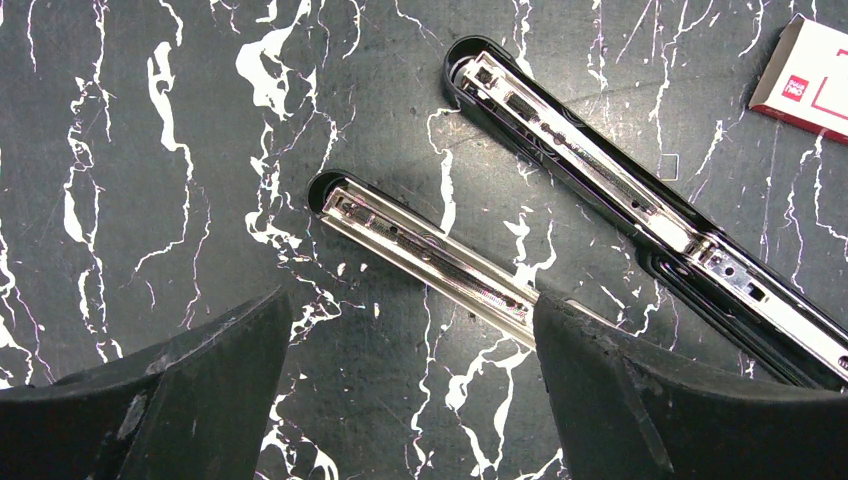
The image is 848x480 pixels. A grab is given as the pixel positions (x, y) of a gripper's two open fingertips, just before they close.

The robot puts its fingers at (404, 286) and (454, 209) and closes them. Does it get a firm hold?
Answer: Yes

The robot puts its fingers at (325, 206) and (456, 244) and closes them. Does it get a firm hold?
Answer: No

